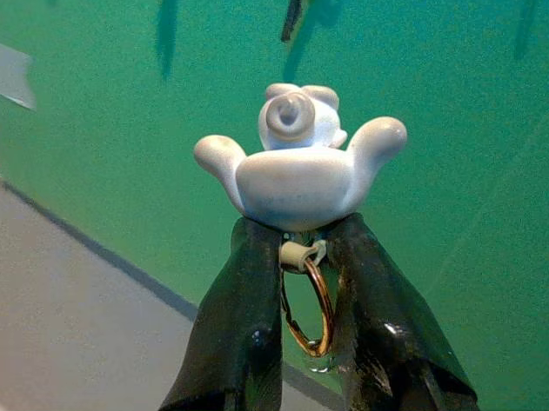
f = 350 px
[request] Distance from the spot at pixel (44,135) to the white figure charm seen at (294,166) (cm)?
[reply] That's roughly 28.8 centimetres.
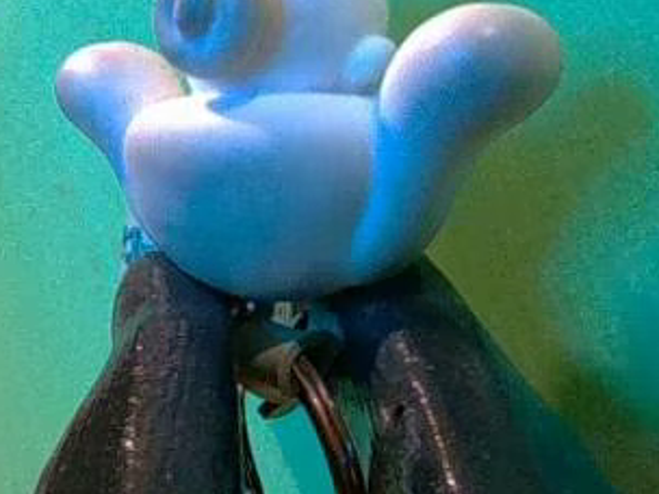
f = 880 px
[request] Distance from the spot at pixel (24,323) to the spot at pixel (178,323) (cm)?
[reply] That's roughly 16.4 centimetres.
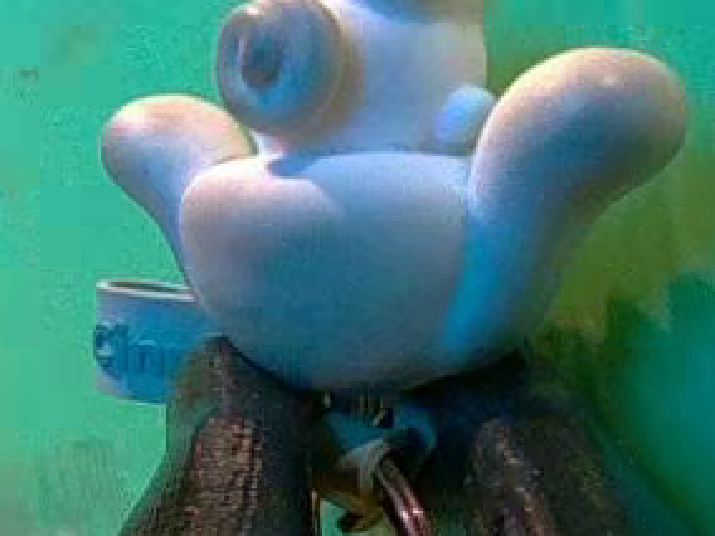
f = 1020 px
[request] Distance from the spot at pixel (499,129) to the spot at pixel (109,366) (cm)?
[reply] That's roughly 6.6 centimetres.
